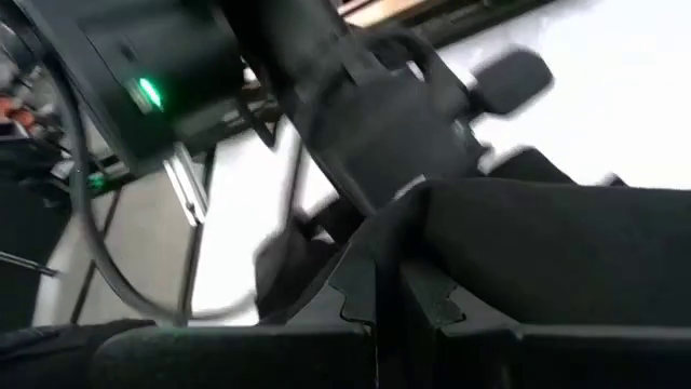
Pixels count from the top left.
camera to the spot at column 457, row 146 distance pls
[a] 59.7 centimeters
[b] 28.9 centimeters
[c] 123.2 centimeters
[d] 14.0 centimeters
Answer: [d] 14.0 centimeters
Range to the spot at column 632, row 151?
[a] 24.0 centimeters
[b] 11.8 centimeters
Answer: [a] 24.0 centimeters
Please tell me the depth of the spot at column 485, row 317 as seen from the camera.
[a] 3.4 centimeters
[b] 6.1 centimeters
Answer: [b] 6.1 centimeters
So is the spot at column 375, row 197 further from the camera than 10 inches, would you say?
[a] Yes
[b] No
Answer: [b] No
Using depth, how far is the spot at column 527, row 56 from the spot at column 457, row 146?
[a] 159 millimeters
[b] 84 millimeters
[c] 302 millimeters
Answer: [b] 84 millimeters
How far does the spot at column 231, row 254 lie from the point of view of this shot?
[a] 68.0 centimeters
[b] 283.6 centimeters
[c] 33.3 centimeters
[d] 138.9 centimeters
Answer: [c] 33.3 centimeters
